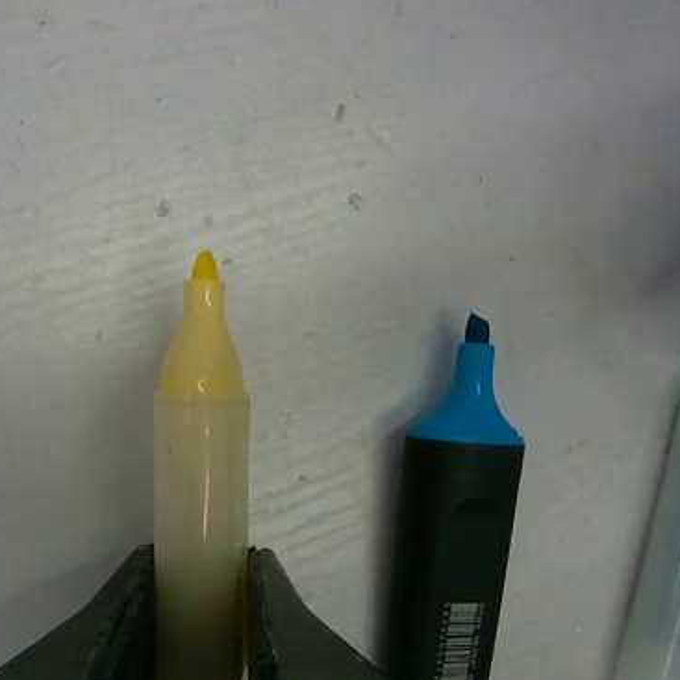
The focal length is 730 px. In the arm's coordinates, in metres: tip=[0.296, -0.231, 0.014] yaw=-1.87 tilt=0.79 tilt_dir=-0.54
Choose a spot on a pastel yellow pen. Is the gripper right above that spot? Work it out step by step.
Pastel yellow pen: at (202, 406)
Where the gripper would land: (214, 564)
Error right in the image ≈ -0.005 m
Error up in the image ≈ 0.033 m
Image right, in the arm's axes = (cos(yaw), sin(yaw)) = (cos(-1.87), sin(-1.87)) = (-0.295, -0.956)
Image up, in the arm's axes = (-sin(yaw), cos(yaw)) = (0.956, -0.295)
Move = error right × image right + error up × image up = -0.005 × (-0.295, -0.956) + 0.033 × (0.956, -0.295) = (0.033, -0.005) m
Target = tip + move = (0.296, -0.231) + (0.033, -0.005) = (0.329, -0.236) m
Distance to move = √(0.033² + (-0.005)²) = 0.033 m
Lined up (within 0.02 m)? 0.033 ≥ 0.02, so no
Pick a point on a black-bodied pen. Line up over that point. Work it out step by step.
Black-bodied pen: at (462, 453)
Where the gripper would land: (214, 564)
Error right in the image ≈ 0.051 m
Error up in the image ≈ 0.023 m
Image right, in the arm's axes = (cos(yaw), sin(yaw)) = (cos(-1.87), sin(-1.87)) = (-0.295, -0.956)
Image up, in the arm's axes = (-sin(yaw), cos(yaw)) = (0.956, -0.295)
Move = error right × image right + error up × image up = 0.051 × (-0.295, -0.956) + 0.023 × (0.956, -0.295) = (0.007, -0.056) m
Target = tip + move = (0.296, -0.231) + (0.007, -0.056) = (0.303, -0.287) m
Distance to move = √(0.007² + (-0.056)²) = 0.056 m
Lined up already (within 0.02 m)? 0.056 ≥ 0.02, so no
